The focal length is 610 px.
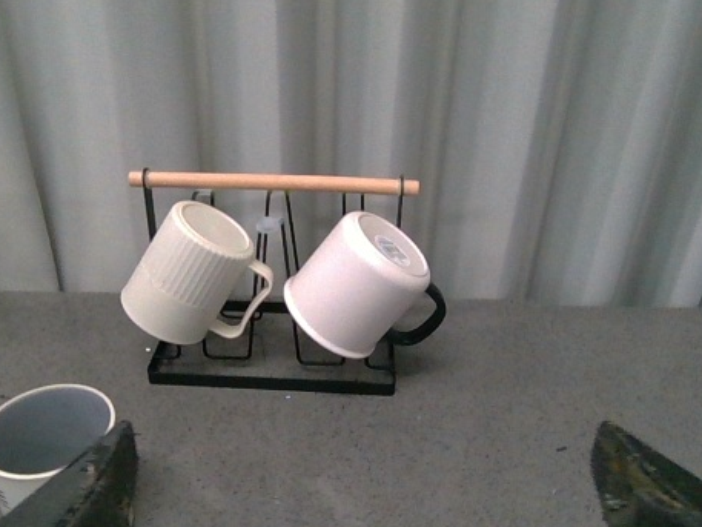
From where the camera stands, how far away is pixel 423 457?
0.483 meters

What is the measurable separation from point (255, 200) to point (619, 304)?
18.16 inches

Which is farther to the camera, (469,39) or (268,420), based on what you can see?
(469,39)

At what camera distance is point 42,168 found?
0.640m

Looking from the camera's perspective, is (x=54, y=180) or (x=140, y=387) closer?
(x=140, y=387)

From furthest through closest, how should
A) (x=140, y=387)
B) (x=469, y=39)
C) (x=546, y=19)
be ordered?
(x=469, y=39), (x=546, y=19), (x=140, y=387)

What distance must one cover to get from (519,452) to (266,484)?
205mm

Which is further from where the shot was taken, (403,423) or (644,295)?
(644,295)

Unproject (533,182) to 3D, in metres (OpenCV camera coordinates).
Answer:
(0.193, -0.086, 0.673)

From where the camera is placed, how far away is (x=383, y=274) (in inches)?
18.07

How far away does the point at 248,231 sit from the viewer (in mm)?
575

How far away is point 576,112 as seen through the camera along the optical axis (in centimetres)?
67.1

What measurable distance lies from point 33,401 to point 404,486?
0.891ft

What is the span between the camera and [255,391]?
1.789ft

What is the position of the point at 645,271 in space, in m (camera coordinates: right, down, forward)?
(0.343, 0.010, 0.742)

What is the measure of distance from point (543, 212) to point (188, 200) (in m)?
0.408

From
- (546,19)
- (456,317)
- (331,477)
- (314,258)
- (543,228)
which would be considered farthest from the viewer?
(543,228)

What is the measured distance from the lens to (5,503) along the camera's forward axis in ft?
1.089

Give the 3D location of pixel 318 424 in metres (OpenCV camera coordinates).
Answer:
(-0.028, 0.137, 0.510)

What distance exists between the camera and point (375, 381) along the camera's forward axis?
0.557 meters

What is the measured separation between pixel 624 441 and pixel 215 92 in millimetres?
596

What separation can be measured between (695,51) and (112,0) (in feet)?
1.804

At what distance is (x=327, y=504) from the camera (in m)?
0.434
